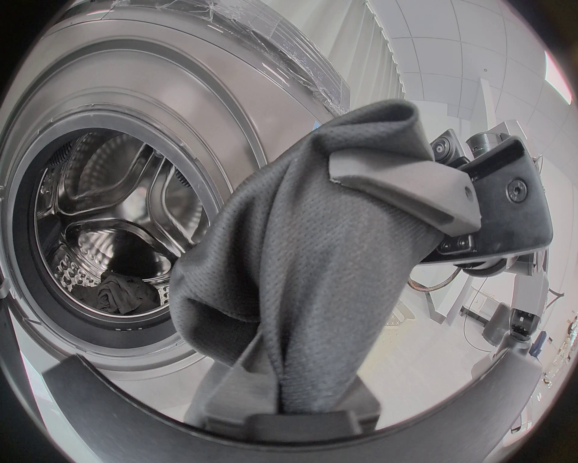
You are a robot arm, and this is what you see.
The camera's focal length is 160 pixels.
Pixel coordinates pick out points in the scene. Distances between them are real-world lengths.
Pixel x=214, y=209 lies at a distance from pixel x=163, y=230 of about 31.9 cm.
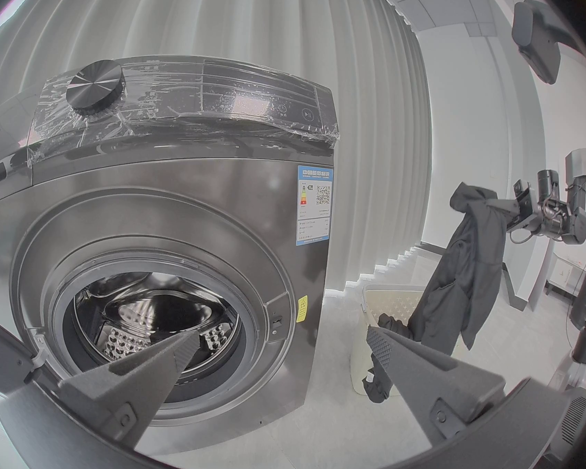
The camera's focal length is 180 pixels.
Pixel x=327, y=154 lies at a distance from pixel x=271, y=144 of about 9.0 cm.
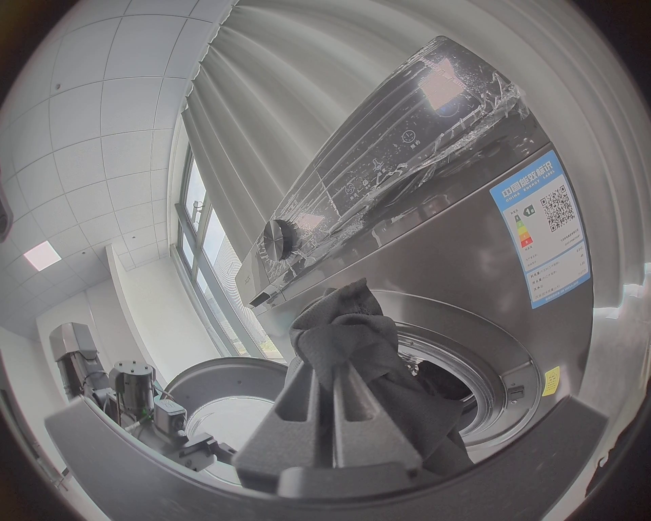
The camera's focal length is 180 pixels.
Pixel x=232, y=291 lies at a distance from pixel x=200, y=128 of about 189.1 cm.
